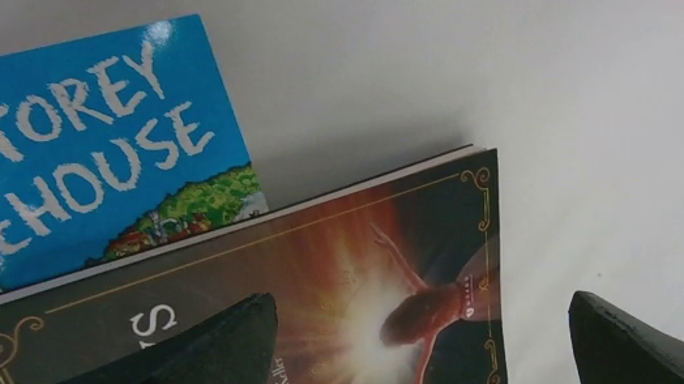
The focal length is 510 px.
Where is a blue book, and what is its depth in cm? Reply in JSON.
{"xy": [122, 156], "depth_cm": 16.7}
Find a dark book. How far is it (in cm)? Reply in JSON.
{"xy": [377, 269], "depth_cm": 22.2}
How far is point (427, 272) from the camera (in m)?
0.238
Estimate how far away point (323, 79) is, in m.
0.212
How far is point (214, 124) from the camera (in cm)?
17.9
